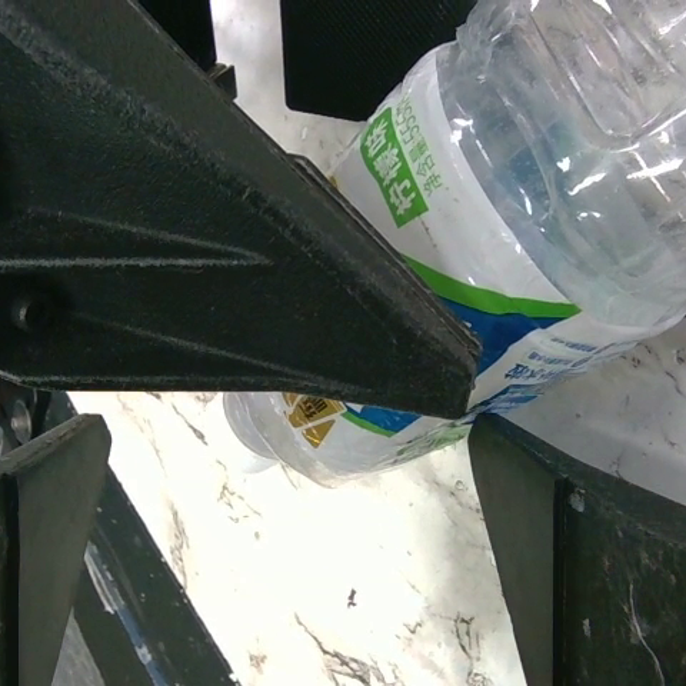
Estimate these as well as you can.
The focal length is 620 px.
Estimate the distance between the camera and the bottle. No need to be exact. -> 4 inches
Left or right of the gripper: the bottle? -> right
